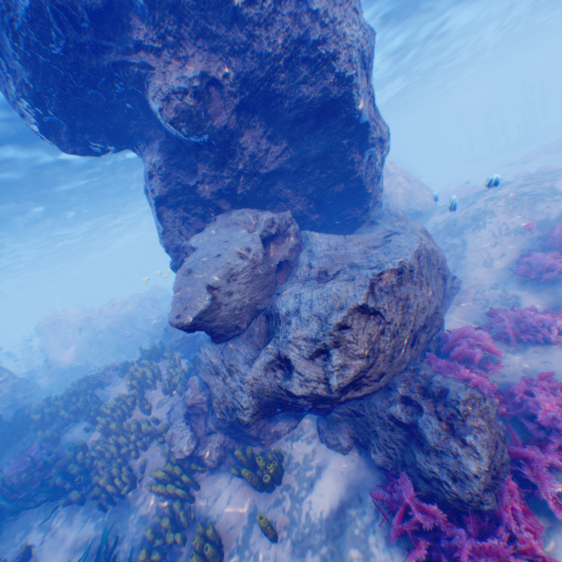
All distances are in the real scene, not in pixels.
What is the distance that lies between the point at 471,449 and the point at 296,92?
277 inches

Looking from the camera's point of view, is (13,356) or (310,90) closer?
(310,90)

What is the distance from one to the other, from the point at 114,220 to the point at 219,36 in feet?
118

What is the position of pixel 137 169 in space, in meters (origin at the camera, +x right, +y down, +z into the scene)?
(-11.32, -8.83, 22.16)

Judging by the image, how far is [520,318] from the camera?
7.07 metres

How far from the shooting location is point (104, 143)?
675cm

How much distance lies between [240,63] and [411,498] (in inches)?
323

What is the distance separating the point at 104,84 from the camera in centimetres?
578

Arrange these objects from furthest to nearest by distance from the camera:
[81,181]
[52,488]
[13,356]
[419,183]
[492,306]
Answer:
[13,356], [81,181], [419,183], [492,306], [52,488]

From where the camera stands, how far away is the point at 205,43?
5410 millimetres

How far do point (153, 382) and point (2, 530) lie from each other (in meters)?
4.43

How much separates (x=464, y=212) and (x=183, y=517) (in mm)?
14526

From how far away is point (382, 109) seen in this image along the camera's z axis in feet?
134

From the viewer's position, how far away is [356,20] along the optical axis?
221 inches

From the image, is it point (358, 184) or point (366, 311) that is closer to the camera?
point (366, 311)

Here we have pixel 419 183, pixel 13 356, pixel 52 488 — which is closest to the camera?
pixel 52 488

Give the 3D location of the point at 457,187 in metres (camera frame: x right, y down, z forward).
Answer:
(16.57, -8.80, 26.45)

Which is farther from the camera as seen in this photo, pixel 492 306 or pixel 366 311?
pixel 492 306

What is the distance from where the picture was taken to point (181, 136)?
6.05 metres

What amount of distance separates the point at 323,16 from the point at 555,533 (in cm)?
897

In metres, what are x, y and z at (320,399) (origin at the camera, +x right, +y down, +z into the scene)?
(0.67, 1.99, 4.74)

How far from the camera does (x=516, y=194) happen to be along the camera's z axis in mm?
11086

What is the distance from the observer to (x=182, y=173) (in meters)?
6.73
